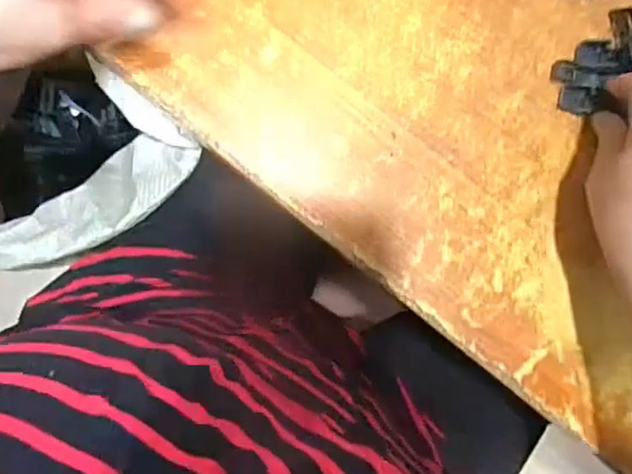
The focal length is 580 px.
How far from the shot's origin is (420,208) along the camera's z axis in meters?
0.381

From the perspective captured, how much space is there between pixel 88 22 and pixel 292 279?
1.084ft

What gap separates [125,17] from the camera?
28.7 centimetres

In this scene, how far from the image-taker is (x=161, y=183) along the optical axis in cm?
45.7

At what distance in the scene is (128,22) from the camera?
0.290 metres

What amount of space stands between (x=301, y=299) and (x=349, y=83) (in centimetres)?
24.2

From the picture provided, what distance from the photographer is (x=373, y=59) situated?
0.380 metres

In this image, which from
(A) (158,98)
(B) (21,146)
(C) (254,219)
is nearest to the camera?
(A) (158,98)

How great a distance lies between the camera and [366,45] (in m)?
0.380

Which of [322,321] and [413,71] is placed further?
[322,321]

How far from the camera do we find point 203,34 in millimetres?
366

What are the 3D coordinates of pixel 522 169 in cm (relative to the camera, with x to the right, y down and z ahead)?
(13.5, -4.5, 38.8)

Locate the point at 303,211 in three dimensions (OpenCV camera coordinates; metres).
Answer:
(-0.008, -0.017, 0.374)

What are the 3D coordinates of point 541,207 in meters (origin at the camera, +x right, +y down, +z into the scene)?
(0.146, -0.020, 0.389)

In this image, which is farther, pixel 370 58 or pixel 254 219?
pixel 254 219

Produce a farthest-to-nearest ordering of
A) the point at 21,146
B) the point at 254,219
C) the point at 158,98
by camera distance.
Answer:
the point at 21,146
the point at 254,219
the point at 158,98

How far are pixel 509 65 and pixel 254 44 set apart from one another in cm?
17.1

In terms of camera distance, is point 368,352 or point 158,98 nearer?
point 158,98

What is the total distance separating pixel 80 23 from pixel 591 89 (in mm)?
316

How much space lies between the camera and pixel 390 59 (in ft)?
1.252

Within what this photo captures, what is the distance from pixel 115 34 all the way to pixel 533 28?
0.892 feet

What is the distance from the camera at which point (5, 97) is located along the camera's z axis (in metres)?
0.738

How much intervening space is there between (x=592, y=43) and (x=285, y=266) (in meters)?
0.309
